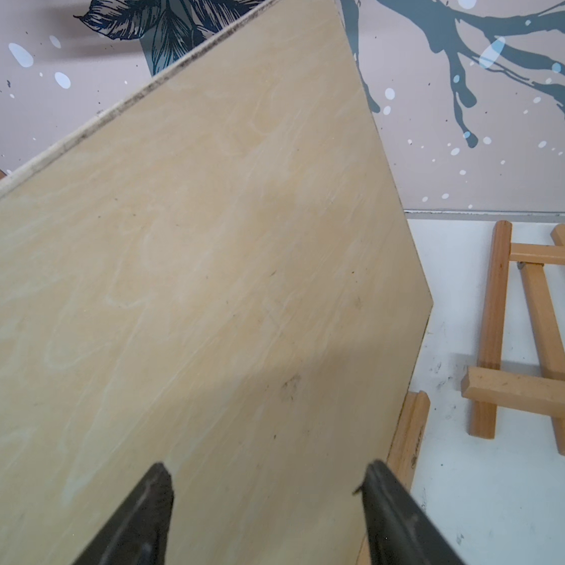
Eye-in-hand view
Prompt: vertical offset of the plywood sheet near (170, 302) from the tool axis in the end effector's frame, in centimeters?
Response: Go 2.2 centimeters up.

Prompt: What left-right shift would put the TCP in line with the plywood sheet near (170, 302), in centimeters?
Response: 3.9 centimeters left.

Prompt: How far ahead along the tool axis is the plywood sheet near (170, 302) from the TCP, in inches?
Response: Still 2.2 inches.

